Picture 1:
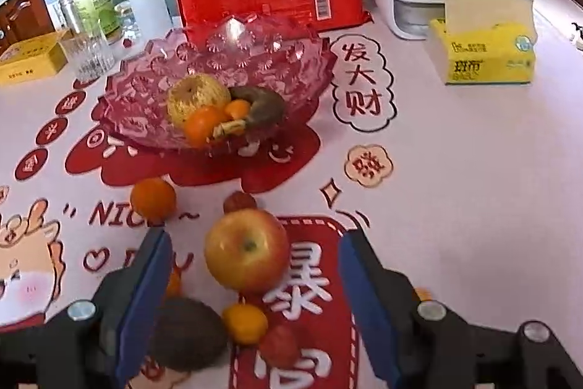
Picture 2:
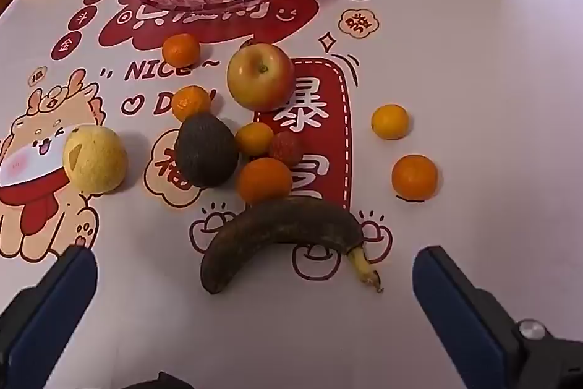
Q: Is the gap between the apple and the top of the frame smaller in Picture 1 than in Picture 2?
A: no
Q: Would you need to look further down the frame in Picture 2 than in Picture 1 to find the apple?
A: no
